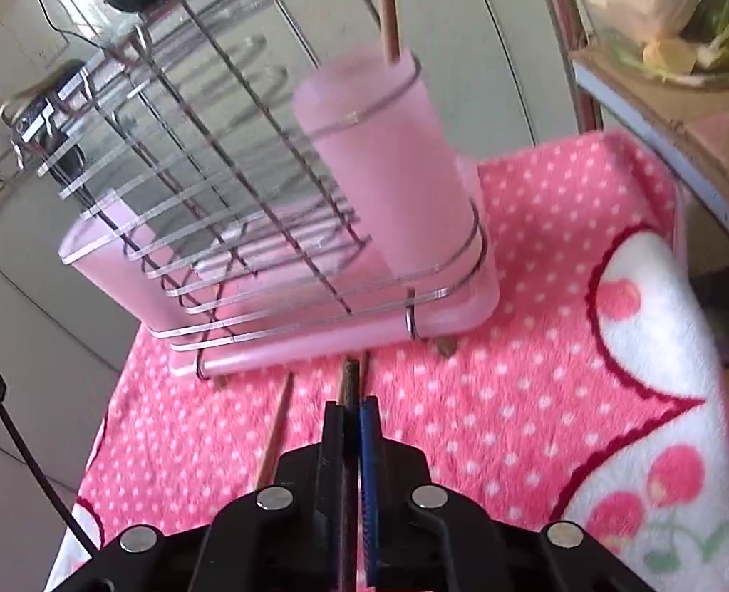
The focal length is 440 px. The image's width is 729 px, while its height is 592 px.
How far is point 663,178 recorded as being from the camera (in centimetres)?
28.4

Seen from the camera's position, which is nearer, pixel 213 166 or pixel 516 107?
pixel 516 107

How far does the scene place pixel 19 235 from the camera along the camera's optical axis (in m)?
0.823

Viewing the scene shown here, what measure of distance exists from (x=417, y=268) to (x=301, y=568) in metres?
0.184

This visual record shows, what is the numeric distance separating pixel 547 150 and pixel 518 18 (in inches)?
26.60

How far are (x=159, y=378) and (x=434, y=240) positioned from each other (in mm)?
301

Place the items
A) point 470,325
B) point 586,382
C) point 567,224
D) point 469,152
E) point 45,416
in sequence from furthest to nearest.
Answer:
1. point 469,152
2. point 45,416
3. point 567,224
4. point 470,325
5. point 586,382

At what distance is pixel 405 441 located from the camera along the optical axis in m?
0.242

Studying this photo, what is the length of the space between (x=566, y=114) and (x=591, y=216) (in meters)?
0.841

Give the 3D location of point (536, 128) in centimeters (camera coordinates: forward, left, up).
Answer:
(96.3, -42.4, 40.9)

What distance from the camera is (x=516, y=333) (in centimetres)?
25.1

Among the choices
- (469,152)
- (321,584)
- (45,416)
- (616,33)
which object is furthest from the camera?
(469,152)

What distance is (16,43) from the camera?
1.096 meters

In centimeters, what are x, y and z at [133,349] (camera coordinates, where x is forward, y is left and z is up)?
(42.5, 24.8, -5.8)

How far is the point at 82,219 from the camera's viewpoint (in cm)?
27.3

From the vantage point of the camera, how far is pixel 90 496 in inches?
12.37

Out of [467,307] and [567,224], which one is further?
[567,224]

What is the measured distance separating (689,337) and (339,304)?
208 mm

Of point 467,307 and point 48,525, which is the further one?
point 48,525

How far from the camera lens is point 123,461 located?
32.9 cm

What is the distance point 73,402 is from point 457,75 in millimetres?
1169

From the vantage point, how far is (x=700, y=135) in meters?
0.239

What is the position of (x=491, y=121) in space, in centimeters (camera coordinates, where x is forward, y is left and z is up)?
(95.4, -30.2, 41.2)
